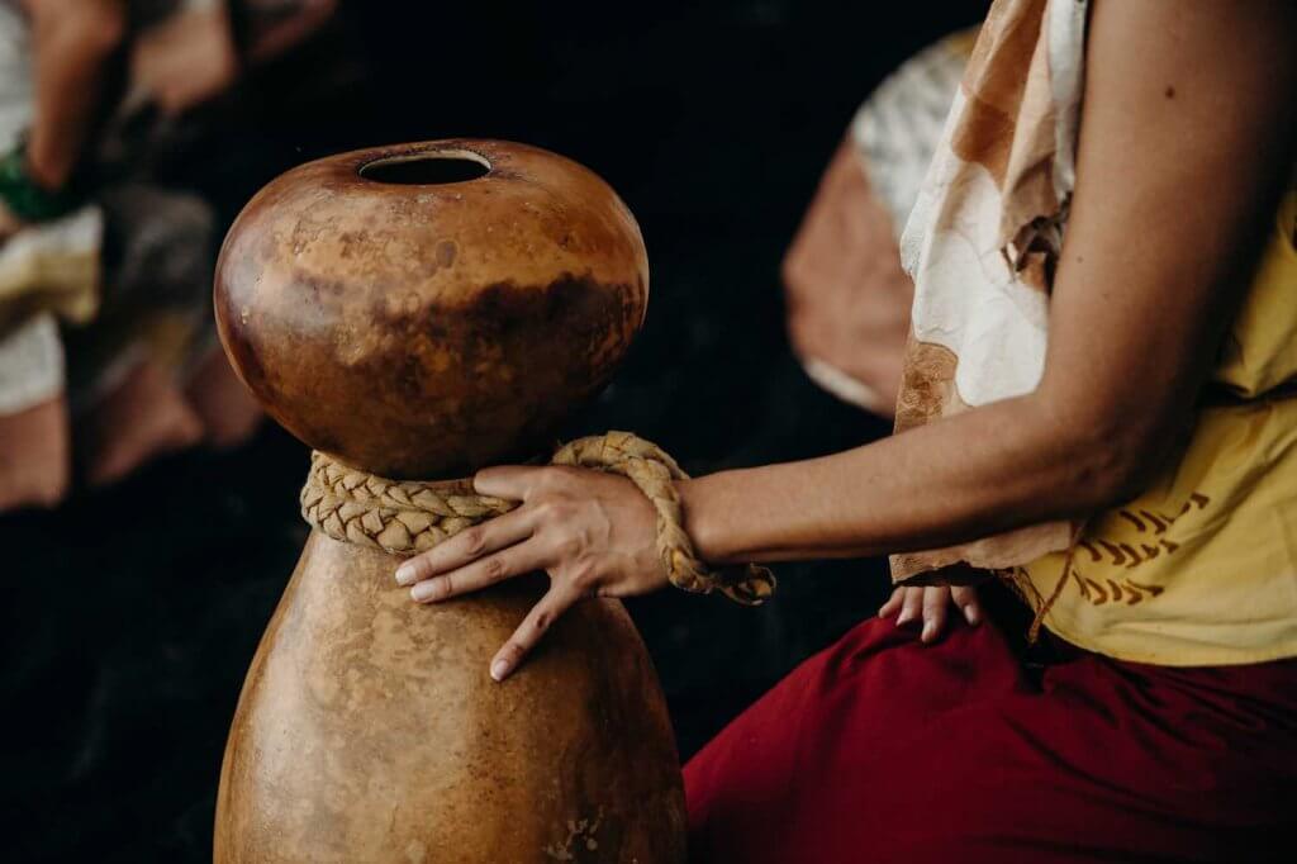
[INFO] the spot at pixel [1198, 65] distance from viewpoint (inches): 42.6
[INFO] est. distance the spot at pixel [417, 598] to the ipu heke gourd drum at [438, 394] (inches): 4.9
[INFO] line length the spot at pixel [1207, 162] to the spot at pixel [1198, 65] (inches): 2.0
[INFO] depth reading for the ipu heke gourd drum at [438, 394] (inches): 46.8
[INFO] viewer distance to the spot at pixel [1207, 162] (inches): 43.1
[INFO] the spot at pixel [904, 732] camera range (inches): 51.8
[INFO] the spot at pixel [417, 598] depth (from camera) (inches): 48.4
